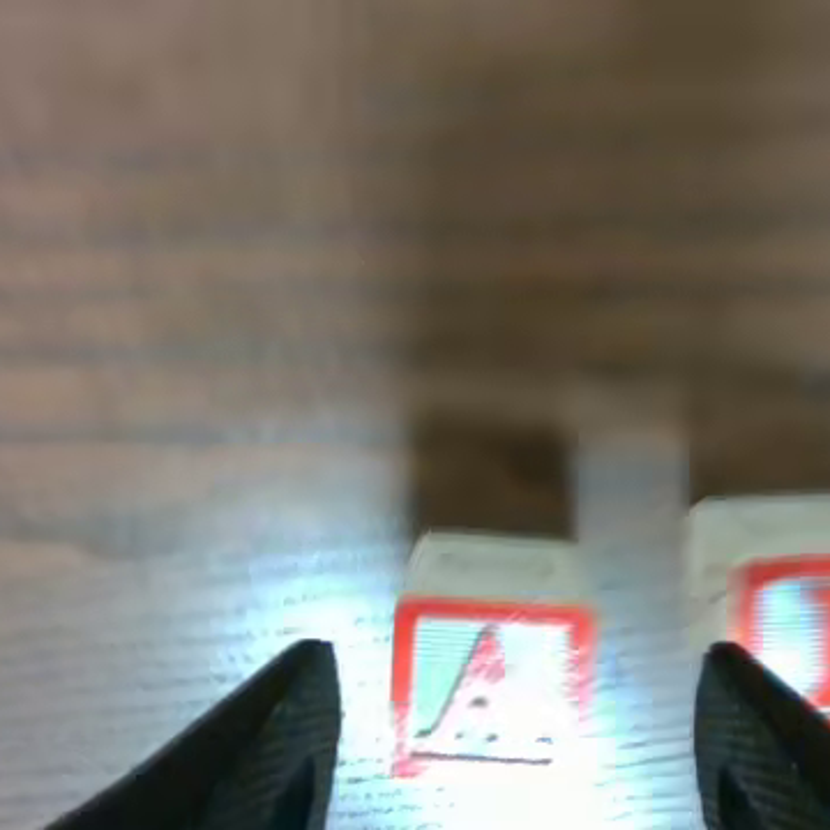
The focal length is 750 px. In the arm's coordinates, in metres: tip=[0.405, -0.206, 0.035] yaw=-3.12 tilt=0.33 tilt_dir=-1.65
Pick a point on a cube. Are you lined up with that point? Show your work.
Cube: pixel (487, 683)
Spot straight below the gripper: (500, 631)
Gap right in the image ~ -0.002 m
Gap up in the image ~ -0.008 m
Image right, in the arm's axes = (cos(yaw), sin(yaw)) = (cos(-3.12), sin(-3.12)) = (-1.000, -0.022)
Image up, in the arm's axes = (-sin(yaw), cos(yaw)) = (0.022, -1.000)
Move = gap right * image right + gap up * image up = -0.002 * (-1.000, -0.022) + (-0.008) * (0.022, -1.000) = (0.002, 0.008) m
Goal = tip + move = (0.405, -0.206) + (0.002, 0.008) = (0.407, -0.198) m
Distance to move = sqrt(0.002**2 + 0.008**2) = 0.008 m
Lined up (within 0.02 m)? 0.008 < 0.02, so yes
